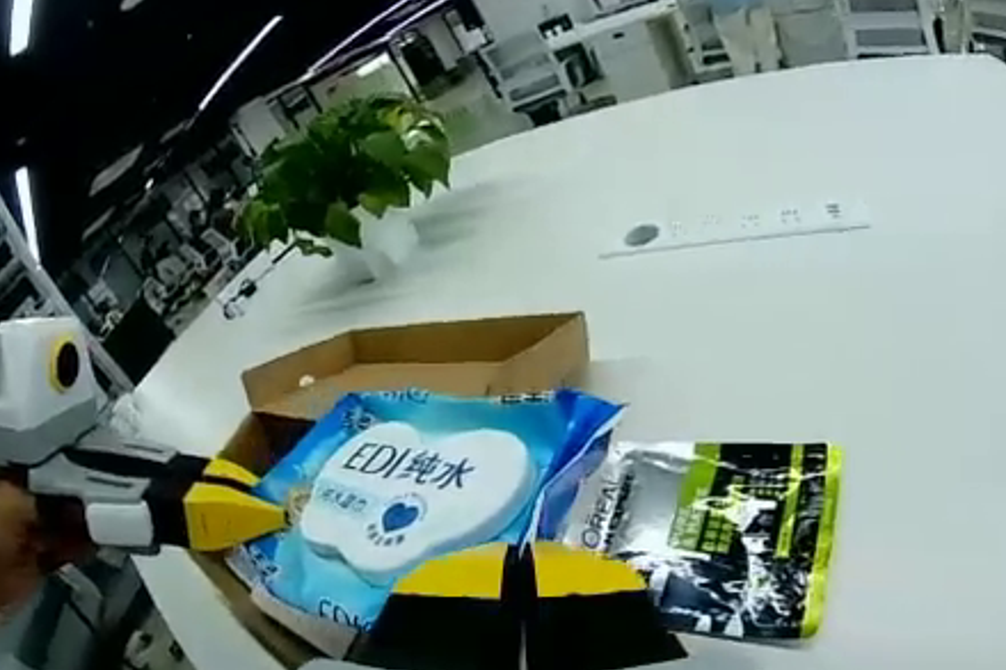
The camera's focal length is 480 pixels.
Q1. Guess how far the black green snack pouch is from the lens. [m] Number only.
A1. 0.232

